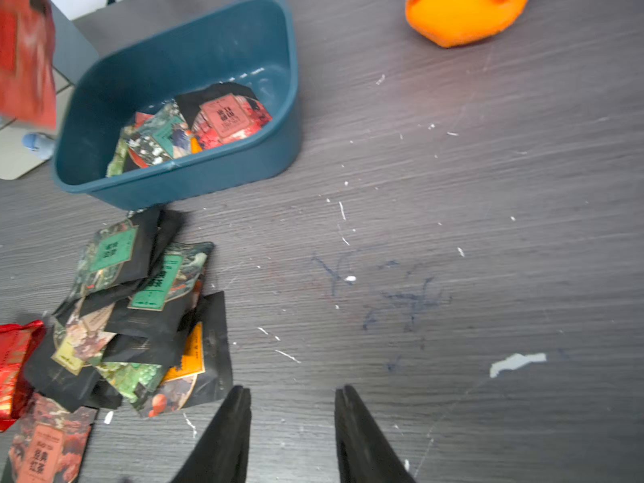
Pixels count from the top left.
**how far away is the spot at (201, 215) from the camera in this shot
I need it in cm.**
Around 25.8 centimeters.

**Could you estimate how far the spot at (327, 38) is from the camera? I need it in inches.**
It's 11.7 inches away.

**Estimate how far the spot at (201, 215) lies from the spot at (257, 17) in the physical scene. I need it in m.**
0.188 meters

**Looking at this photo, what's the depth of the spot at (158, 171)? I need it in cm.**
Roughly 20.6 centimeters.

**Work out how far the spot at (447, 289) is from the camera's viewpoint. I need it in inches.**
The depth is 7.7 inches.

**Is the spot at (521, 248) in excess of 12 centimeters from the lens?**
Yes

